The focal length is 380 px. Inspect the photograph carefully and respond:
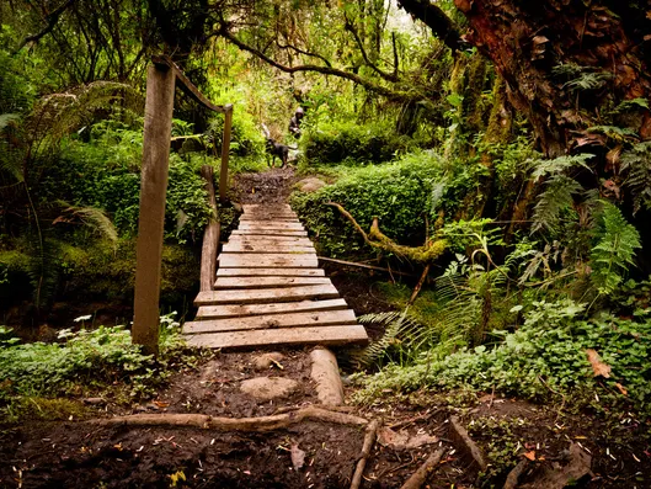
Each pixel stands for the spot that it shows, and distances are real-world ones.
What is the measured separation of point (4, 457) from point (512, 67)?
4.15 metres

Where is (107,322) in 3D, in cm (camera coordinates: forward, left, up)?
(559, 319, -114)

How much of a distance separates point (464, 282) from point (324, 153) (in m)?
6.89

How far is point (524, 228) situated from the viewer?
4816mm

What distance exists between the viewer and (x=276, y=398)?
105 inches

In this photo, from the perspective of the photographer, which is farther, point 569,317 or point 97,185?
point 97,185

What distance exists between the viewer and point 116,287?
5714mm

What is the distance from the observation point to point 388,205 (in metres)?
6.75

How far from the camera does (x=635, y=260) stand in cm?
260

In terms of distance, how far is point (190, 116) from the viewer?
993 centimetres

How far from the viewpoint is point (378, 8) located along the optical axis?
29.1 feet

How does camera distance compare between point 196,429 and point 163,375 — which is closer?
point 196,429

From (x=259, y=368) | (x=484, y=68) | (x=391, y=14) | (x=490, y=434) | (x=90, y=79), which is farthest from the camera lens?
(x=391, y=14)

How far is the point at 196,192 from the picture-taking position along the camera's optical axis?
21.4ft

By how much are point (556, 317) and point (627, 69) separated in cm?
187

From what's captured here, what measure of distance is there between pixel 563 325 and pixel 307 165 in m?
8.23

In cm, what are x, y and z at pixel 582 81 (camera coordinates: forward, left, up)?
(261, -181, 114)

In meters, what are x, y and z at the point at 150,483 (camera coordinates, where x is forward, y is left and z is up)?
(1.65, 0.76, -1.03)

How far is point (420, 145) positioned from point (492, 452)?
28.7 feet

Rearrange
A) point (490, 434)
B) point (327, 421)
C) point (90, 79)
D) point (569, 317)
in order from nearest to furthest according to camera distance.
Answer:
point (490, 434)
point (327, 421)
point (569, 317)
point (90, 79)

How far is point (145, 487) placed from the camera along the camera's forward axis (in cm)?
163

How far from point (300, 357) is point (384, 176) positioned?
4.63m
